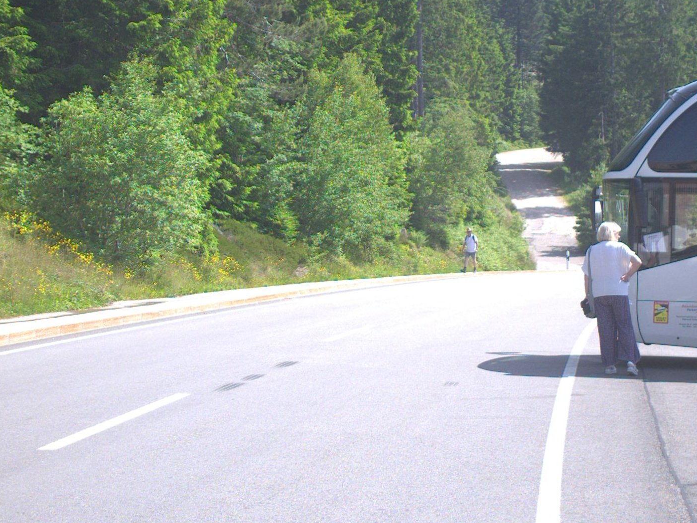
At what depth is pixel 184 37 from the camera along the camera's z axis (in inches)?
1820

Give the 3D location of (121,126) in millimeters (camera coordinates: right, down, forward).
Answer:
(-5108, -3024, 38392)

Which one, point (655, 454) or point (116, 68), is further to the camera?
point (116, 68)

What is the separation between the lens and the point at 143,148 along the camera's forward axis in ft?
126

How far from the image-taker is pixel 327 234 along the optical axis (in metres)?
58.0

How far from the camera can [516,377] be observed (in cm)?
1799

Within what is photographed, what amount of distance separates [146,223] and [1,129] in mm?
4097

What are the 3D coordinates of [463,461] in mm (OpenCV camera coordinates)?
(765, 1328, 11396)

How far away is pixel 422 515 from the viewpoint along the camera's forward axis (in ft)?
30.5

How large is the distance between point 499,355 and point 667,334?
2.41m

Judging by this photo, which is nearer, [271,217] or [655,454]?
[655,454]

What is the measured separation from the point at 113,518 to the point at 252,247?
136 feet

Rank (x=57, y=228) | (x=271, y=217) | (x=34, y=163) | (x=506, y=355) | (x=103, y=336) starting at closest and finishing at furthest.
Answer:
(x=506, y=355) < (x=103, y=336) < (x=57, y=228) < (x=34, y=163) < (x=271, y=217)

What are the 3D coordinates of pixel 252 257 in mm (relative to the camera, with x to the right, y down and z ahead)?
(-2778, -115, 49649)

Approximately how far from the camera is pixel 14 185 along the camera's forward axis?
39.2 m

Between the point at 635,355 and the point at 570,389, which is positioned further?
the point at 635,355

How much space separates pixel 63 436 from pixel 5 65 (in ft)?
104

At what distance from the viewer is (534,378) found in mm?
18006

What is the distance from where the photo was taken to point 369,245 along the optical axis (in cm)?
6321

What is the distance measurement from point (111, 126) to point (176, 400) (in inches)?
986

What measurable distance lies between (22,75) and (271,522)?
3591cm

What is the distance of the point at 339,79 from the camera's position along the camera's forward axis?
64.4 m

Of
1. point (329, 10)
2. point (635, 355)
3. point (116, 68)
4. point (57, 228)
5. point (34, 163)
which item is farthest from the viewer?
point (329, 10)
